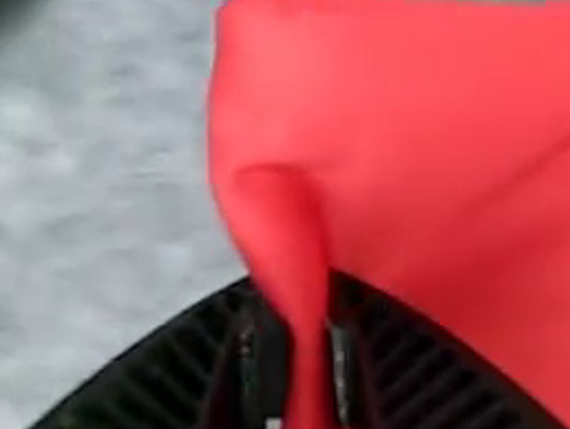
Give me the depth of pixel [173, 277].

5.5 inches.

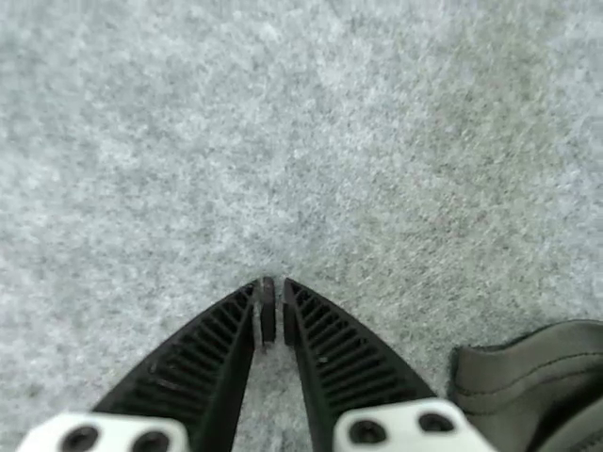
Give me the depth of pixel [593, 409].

5.2 inches.

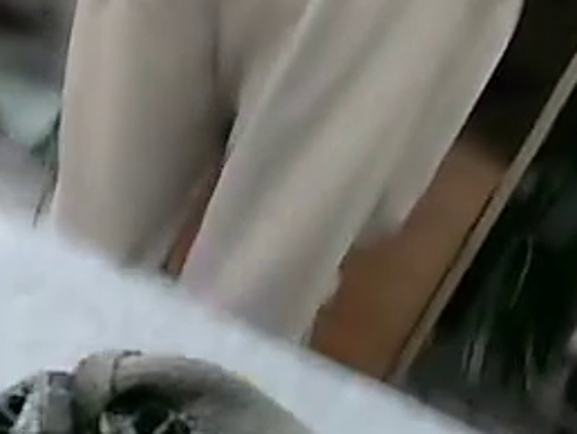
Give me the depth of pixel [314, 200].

32.6 inches.

